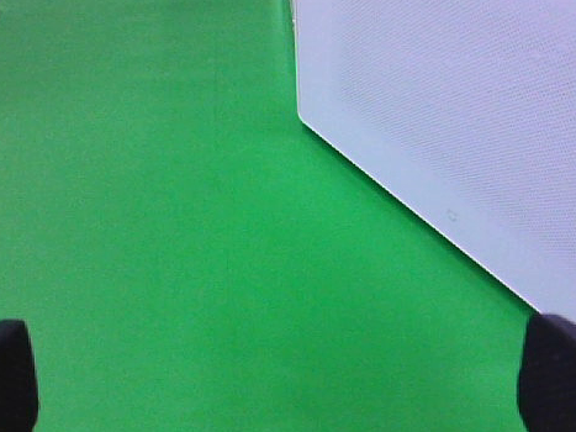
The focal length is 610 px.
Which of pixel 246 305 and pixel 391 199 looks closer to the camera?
pixel 246 305

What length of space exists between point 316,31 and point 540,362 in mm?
384

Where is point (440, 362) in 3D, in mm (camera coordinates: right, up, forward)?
(101, -96, 408)

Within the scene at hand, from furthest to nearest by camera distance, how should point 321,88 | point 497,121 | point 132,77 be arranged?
point 132,77, point 321,88, point 497,121

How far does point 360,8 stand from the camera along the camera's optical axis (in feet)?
1.322

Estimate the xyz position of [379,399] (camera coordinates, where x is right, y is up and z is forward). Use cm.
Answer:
(5.8, -11.7, 39.3)

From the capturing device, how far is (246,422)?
387 millimetres

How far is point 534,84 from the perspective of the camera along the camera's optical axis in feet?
1.057

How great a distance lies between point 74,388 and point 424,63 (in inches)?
12.22

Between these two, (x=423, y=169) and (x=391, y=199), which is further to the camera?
(x=391, y=199)

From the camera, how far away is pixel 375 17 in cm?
39.7

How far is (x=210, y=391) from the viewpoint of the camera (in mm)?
401

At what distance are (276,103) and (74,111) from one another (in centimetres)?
19.8

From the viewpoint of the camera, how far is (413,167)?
17.53 inches

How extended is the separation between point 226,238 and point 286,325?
3.64 inches

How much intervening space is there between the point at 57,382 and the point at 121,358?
0.043 m

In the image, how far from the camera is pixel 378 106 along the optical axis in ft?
1.456

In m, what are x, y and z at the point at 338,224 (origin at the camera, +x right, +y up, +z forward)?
(0.040, -0.006, 0.487)

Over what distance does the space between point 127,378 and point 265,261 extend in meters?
0.130

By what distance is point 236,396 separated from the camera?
0.398m

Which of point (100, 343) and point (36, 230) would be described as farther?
point (36, 230)

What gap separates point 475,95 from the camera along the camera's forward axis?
0.360 meters

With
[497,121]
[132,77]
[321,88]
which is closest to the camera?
[497,121]
